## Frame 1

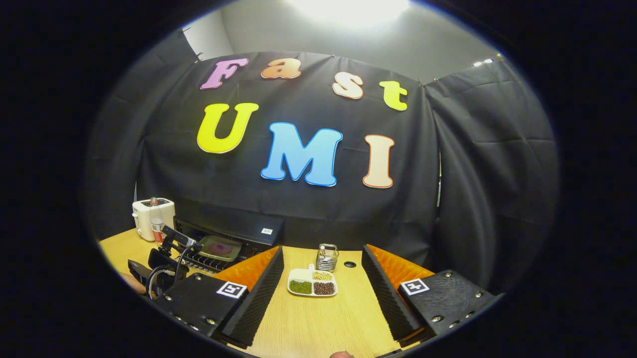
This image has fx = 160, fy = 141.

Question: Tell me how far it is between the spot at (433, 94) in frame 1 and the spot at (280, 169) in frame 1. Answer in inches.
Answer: 44.0 inches

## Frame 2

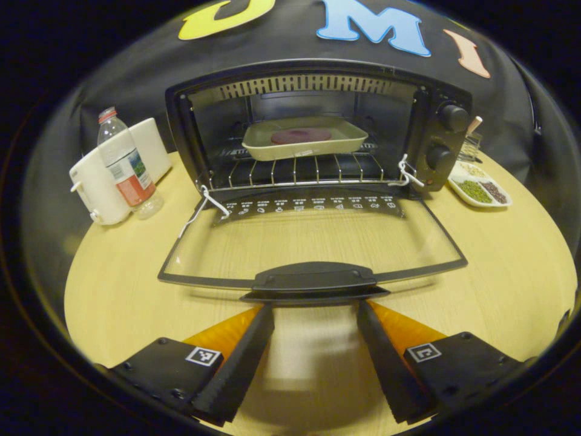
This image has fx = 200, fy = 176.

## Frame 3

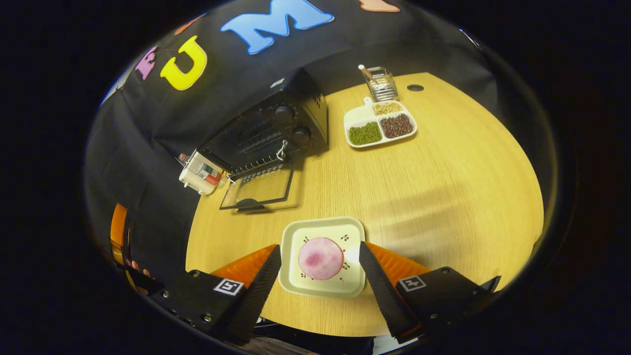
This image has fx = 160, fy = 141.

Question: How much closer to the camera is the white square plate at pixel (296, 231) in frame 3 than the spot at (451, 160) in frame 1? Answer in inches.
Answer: 14.0 inches

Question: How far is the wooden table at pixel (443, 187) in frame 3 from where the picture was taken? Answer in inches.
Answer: 7.2 inches

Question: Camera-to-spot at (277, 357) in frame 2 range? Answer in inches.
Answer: 4.9 inches

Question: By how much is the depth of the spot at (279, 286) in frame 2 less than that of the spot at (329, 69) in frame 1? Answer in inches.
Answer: 23.6 inches

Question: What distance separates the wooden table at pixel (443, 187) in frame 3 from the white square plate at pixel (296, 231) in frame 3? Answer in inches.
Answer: 10.6 inches

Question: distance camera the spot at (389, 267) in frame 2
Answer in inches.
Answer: 6.8 inches

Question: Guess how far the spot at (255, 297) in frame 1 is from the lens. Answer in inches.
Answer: 2.5 inches

